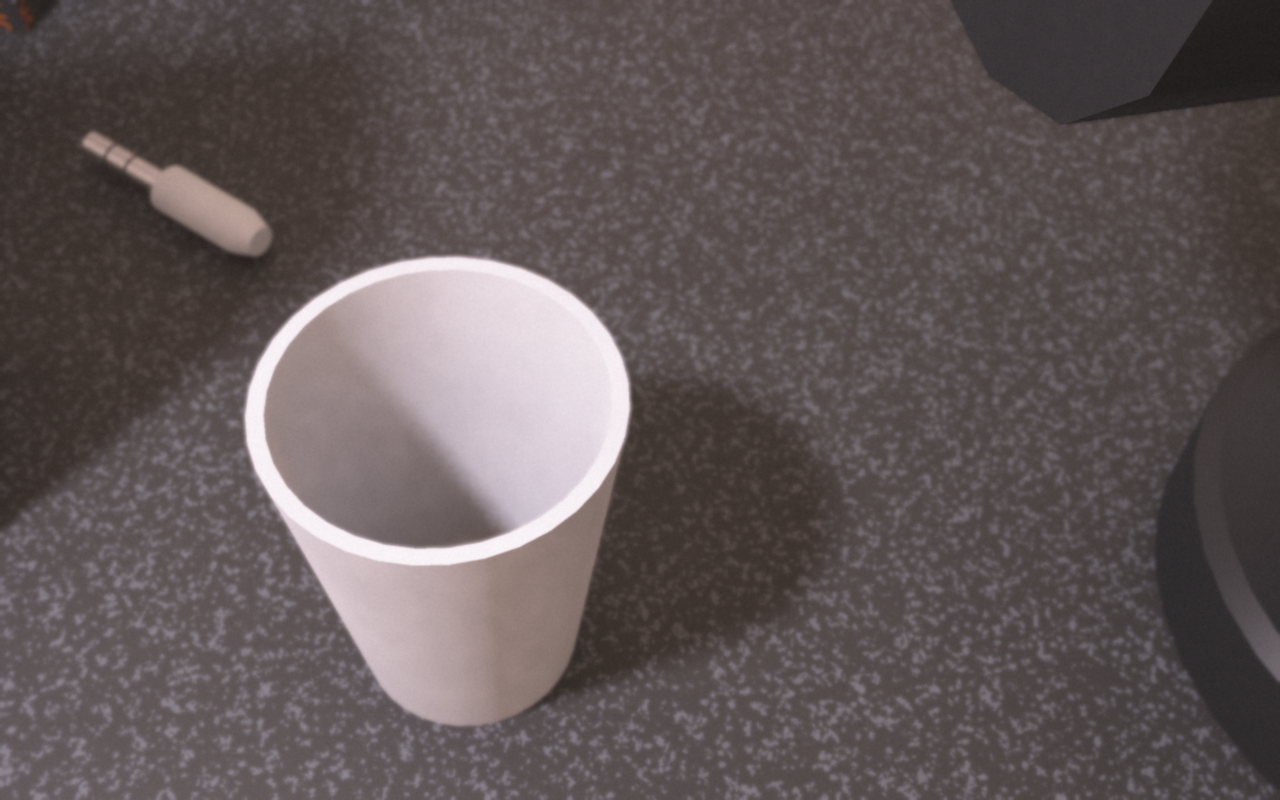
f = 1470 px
Query: Depth-wise, the plug at (188, 199) or the cup at (446, 459): which comes first? Answer in JSON.
Result: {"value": "cup"}
Query: What's the grasp width for the cup at (446, 459) in cm? Answer in JSON.
Result: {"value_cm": 6.3}
